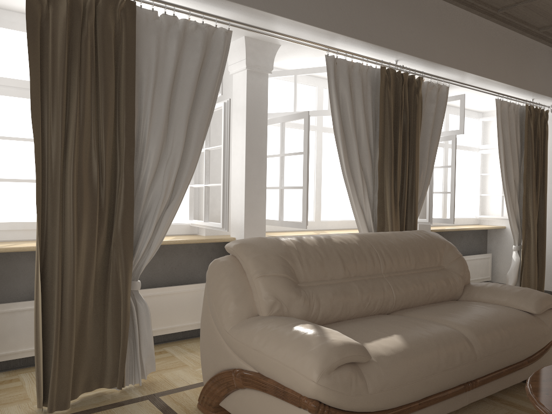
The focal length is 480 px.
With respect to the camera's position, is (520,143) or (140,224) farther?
(520,143)

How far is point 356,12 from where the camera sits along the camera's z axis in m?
3.52

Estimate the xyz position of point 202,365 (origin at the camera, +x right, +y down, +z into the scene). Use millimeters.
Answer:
(-389, 839, 2525)

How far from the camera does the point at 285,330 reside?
2049 millimetres

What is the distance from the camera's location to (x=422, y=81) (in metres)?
4.19

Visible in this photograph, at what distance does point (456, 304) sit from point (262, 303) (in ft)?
4.47

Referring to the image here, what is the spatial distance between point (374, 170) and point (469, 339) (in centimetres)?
188

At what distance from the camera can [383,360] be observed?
204 cm

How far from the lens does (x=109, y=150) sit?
2.60 meters

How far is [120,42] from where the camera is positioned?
2.65 meters

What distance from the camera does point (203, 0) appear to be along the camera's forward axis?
2.88m

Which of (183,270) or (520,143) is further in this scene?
(520,143)

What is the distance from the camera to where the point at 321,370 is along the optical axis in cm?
179

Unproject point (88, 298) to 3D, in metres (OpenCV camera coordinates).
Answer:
(-1.00, 0.49, 2.56)

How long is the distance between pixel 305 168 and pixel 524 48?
3015 mm

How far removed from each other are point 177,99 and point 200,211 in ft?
3.92

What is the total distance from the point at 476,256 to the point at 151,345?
454cm

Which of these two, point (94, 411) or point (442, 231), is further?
point (442, 231)

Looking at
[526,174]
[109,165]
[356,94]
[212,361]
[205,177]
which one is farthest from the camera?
[526,174]

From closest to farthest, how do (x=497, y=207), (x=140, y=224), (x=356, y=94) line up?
(x=140, y=224)
(x=356, y=94)
(x=497, y=207)

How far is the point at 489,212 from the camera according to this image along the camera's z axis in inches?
249

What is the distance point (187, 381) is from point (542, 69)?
4897 millimetres

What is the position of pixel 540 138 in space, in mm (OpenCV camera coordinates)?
(3031, -788, 5480)
